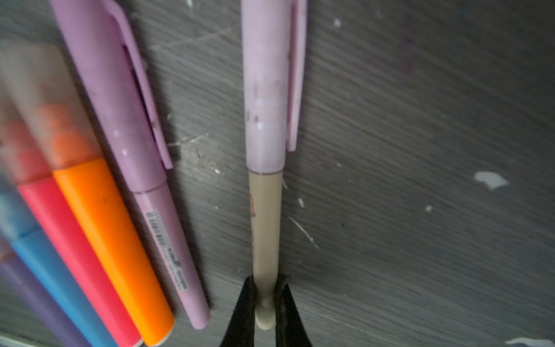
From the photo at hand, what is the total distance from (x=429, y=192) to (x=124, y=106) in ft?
0.371

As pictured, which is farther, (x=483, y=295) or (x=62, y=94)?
(x=483, y=295)

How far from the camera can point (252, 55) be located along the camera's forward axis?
2.04 inches

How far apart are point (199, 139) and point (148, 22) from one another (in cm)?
3.6

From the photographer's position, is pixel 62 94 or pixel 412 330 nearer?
pixel 62 94

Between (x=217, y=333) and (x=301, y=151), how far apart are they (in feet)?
0.381

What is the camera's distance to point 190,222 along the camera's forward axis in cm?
8.8

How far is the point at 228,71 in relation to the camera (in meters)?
0.065

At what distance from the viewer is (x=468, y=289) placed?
94 millimetres

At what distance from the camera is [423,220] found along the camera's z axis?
82 mm

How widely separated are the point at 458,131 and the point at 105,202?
0.132 metres

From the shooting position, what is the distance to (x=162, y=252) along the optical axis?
8.2cm

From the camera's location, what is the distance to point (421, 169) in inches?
2.89

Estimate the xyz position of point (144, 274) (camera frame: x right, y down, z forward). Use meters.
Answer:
(-0.057, 0.044, 0.091)

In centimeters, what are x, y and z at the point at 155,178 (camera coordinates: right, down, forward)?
(-4.0, 0.1, 7.1)

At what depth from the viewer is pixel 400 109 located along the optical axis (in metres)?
0.066

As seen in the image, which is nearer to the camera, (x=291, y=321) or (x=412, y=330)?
(x=291, y=321)

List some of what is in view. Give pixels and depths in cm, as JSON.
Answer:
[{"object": "beige pen", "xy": [266, 225], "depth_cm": 7.1}]
